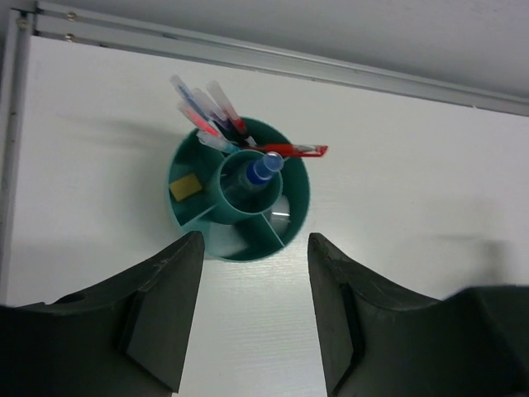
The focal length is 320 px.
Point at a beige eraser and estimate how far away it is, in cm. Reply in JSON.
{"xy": [185, 186], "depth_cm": 35.6}
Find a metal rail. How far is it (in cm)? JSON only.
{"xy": [272, 59], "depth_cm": 48.5}
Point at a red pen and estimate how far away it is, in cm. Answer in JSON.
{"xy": [291, 150], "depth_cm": 33.9}
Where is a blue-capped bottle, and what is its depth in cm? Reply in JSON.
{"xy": [264, 166], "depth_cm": 27.4}
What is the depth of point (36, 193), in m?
0.34
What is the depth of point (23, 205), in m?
0.34
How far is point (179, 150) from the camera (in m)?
0.33
